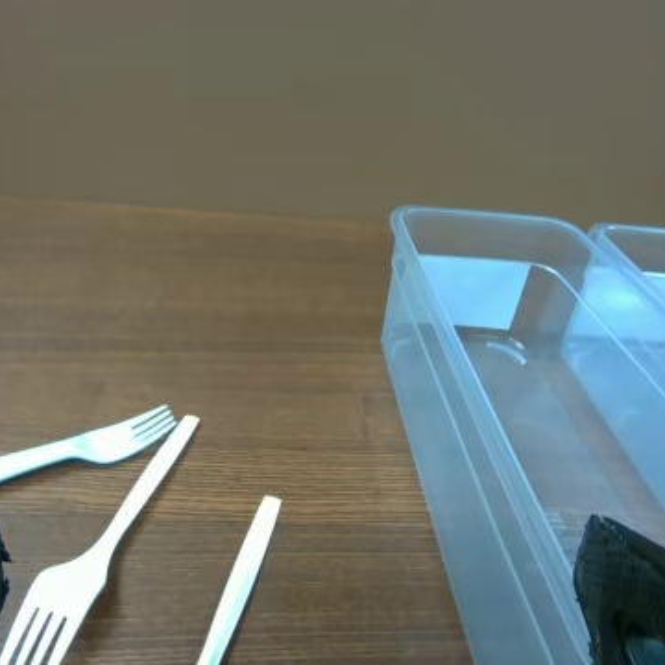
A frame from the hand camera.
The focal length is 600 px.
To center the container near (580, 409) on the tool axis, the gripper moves 19.3 cm to the right and 14.8 cm down.
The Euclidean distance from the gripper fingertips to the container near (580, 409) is 36.1 cm.
